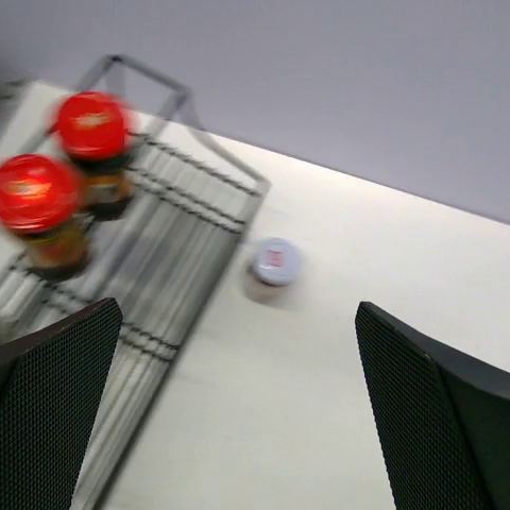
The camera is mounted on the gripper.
(1) My fingers vs the red-lidded jar located at [35, 191]: how far apart, left to right?
Solution: Left by 15.3 centimeters
(2) Tell me how much farther the gripper must advance to line up with the red-lidded jar located at [35, 191].
Solution: 14.3 centimeters
